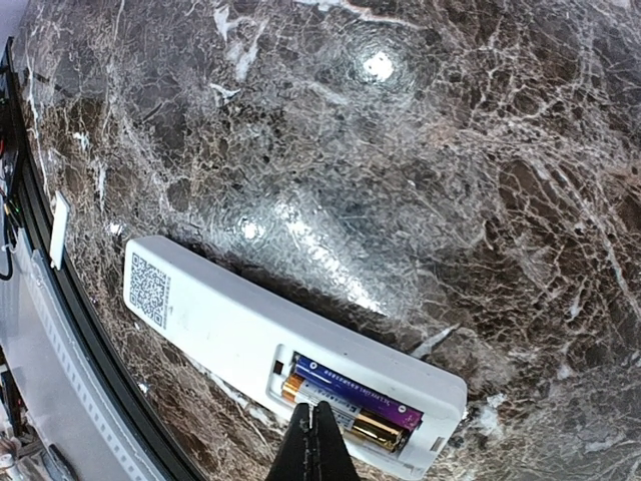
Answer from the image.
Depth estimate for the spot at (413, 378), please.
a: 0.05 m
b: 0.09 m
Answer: b: 0.09 m
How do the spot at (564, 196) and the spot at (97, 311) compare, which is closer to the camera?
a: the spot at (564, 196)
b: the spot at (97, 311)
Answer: a: the spot at (564, 196)
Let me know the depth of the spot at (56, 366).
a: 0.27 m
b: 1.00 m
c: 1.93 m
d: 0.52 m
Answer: a: 0.27 m
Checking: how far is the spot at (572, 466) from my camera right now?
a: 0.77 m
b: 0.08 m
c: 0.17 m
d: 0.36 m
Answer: b: 0.08 m
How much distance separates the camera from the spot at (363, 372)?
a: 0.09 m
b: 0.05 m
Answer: a: 0.09 m
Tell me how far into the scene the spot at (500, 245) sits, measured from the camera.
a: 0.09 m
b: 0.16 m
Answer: a: 0.09 m
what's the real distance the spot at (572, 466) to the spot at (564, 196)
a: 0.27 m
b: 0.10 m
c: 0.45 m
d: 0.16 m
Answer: b: 0.10 m
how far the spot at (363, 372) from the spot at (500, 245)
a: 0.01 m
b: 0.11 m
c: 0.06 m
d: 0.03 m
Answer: c: 0.06 m
